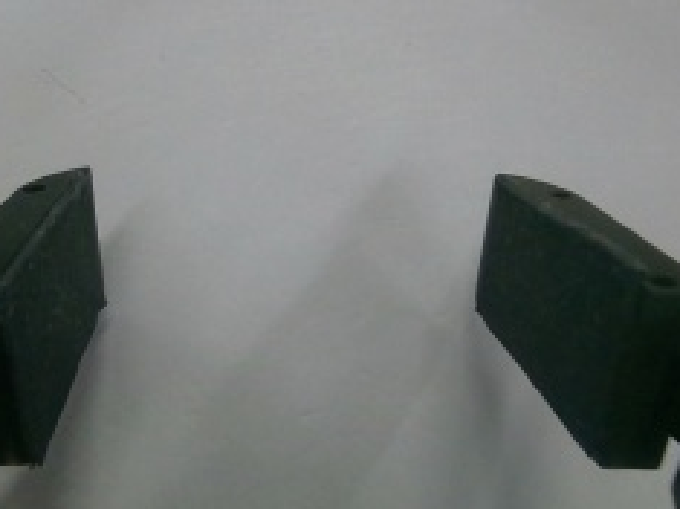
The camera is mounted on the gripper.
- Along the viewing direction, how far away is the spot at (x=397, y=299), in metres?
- 0.12 m
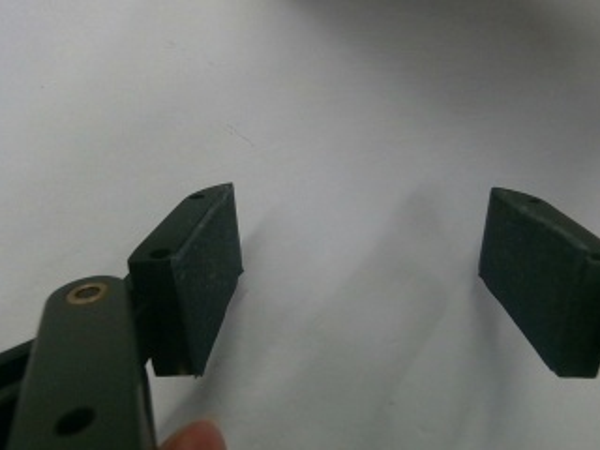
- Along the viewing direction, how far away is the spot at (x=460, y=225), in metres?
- 0.12 m
